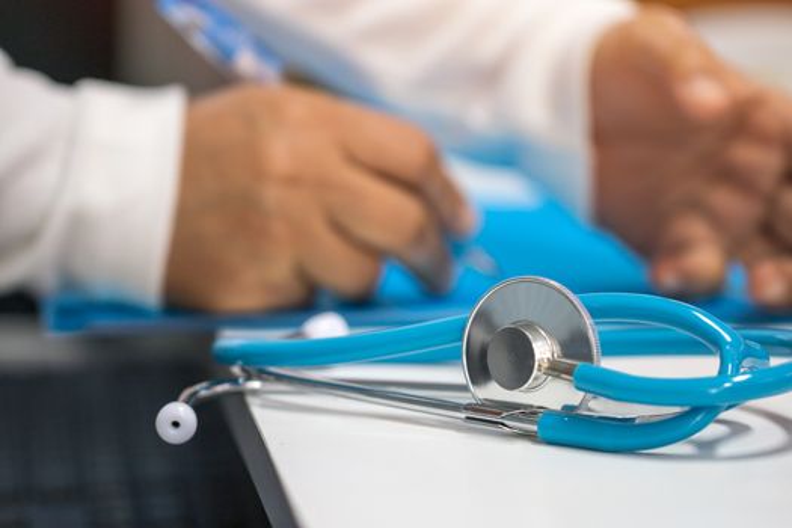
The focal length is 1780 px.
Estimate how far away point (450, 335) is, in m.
0.55
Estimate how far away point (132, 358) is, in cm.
85.4
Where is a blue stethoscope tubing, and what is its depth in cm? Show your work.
Location: (590, 379)
Edges: (214, 347), (789, 374)
Size in pixels = √((789 − 214)² + (374 − 347)²) = 576 px
Actual size ≈ 17.0 cm
Distance from the camera = focal length × actual size ÷ size in pixels = 1780 × 17.0 ÷ 576 = 52.5 cm
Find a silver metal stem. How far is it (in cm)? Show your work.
Location: (370, 396)
Edges: (186, 389), (539, 417)
Size in pixels = √((539 − 186)² + (417 − 389)²) = 354 px
Actual size ≈ 11.1 cm
Distance from the camera = focal length × actual size ÷ size in pixels = 1780 × 11.1 ÷ 354 = 55.8 cm
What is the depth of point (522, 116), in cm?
119.2
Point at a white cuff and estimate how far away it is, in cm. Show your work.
Location: (119, 192)
Edges: (106, 296), (133, 88)
Size in pixels = √((133 − 106)² + (296 − 88)²) = 210 px
Actual size ≈ 10.5 cm
Distance from the camera = focal length × actual size ÷ size in pixels = 1780 × 10.5 ÷ 210 = 89.0 cm
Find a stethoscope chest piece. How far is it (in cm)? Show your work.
Location: (527, 344)
Edges: (474, 396), (577, 297)
Size in pixels = √((577 − 474)² + (396 − 297)²) = 143 px
Actual size ≈ 4.2 cm
Distance from the camera = focal length × actual size ÷ size in pixels = 1780 × 4.2 ÷ 143 = 52.3 cm
